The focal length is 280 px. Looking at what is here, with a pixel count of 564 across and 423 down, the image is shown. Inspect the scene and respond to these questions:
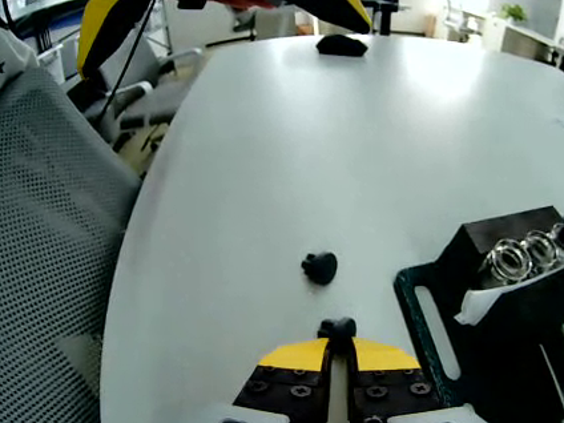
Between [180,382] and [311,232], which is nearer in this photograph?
[180,382]

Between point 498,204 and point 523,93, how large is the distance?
369 mm

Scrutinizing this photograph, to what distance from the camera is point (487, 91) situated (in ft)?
1.095

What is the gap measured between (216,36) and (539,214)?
436.1 cm

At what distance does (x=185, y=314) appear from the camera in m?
0.148

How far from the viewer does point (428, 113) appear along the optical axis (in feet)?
0.911

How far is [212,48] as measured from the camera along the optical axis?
3577 mm

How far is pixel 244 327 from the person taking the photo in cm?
14.0

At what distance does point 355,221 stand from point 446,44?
0.676 metres

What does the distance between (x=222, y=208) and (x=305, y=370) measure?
143 millimetres

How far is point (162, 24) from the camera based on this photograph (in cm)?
249.5

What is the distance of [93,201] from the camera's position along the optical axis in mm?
195

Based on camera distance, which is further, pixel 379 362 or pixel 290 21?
pixel 290 21

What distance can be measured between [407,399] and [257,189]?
176 millimetres

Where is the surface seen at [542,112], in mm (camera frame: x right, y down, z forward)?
(408, -165, 289)

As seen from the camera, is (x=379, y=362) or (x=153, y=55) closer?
(x=379, y=362)

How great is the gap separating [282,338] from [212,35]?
4.348 m

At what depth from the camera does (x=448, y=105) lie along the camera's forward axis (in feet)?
0.960

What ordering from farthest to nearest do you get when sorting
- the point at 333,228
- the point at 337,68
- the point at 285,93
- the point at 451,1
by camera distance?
the point at 451,1
the point at 337,68
the point at 285,93
the point at 333,228

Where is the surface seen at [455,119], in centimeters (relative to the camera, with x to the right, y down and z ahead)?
(19.5, -10.8, 26.8)

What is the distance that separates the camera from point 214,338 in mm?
137

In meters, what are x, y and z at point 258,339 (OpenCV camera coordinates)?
(-0.014, 0.065, 0.135)

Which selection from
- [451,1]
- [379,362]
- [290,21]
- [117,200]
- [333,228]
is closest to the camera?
[379,362]
